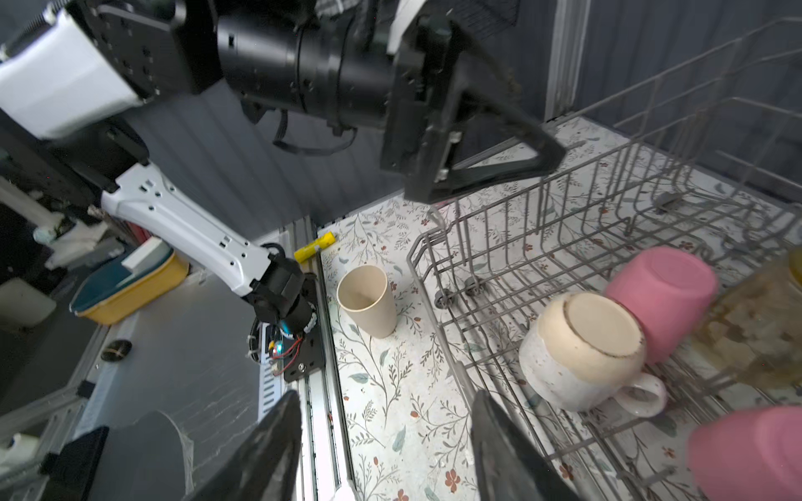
In the frame, are the jaws right or left of the cream speckled handled mug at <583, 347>?
=> left
Which is closer to the fingertips of the gripper in this image, the pink tumbler at <666, 284> or the beige tumbler at <366, 279>?
=> pink tumbler
Along the gripper's pointing axis, does a displacement of 0.05 m leave the fingertips short of the plane level with the cream speckled handled mug? Write 1 for yes and 0 for no.
=> 1
